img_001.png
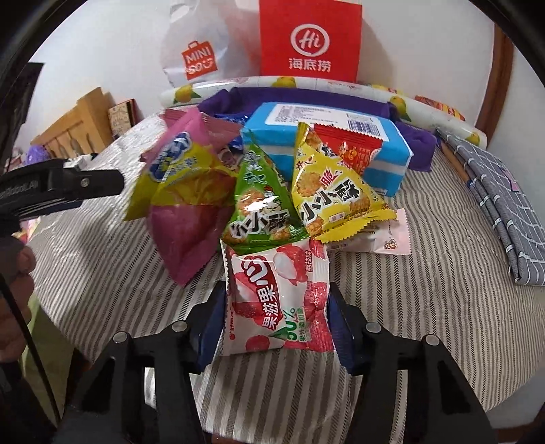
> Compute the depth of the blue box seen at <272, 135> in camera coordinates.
169 mm
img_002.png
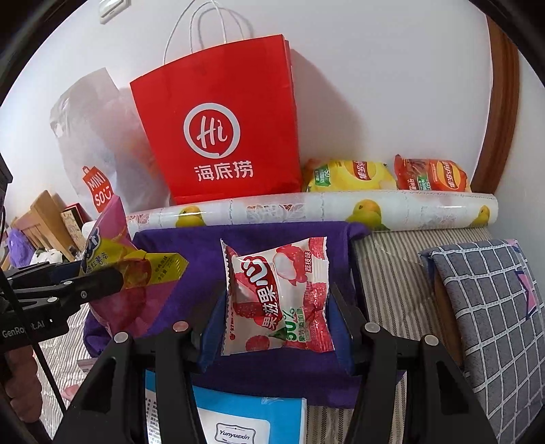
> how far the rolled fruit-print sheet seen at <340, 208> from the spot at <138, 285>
242 mm
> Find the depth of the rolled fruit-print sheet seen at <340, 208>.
263 mm
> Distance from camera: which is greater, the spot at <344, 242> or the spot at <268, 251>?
the spot at <344, 242>
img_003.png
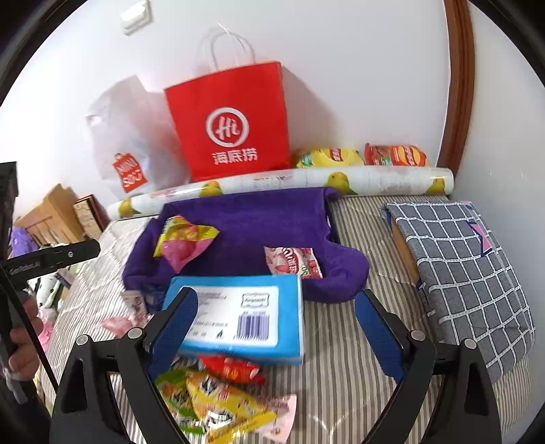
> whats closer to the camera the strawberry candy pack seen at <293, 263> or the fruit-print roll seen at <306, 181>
the strawberry candy pack
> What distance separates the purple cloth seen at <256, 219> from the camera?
385 mm
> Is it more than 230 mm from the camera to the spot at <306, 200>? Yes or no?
yes
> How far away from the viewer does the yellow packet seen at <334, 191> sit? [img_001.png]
128 mm
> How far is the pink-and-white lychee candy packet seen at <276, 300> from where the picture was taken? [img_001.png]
108 mm
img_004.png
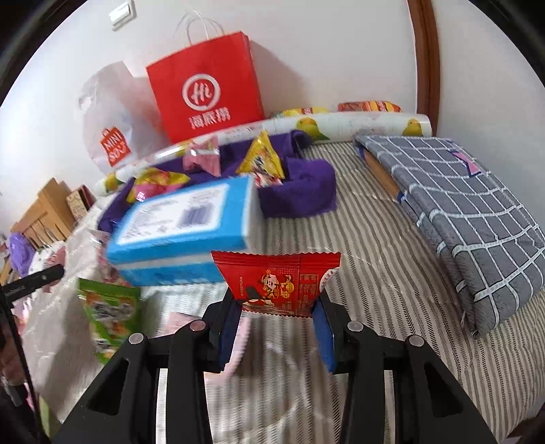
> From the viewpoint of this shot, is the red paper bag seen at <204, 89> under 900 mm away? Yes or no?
yes
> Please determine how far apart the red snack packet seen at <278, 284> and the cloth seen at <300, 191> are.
143 mm
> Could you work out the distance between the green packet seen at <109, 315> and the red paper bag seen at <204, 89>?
431 mm
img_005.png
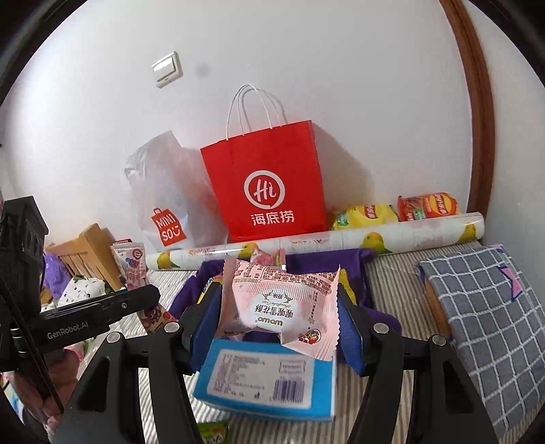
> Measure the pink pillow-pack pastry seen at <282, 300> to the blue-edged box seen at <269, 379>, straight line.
143 mm
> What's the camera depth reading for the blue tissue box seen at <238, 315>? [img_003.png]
191 mm
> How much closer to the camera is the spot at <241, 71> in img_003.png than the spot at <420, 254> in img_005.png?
75 mm
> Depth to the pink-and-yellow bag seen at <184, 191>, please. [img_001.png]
124 mm
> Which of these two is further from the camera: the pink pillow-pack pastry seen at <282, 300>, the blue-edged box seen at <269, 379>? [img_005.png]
the blue-edged box
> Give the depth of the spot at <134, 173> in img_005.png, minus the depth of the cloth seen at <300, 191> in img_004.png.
168 mm
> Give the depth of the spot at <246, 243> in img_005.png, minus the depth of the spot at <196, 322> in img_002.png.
361 mm
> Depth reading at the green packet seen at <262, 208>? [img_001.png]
130 mm
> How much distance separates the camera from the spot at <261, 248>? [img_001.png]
131 mm
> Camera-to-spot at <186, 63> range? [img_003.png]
337 mm
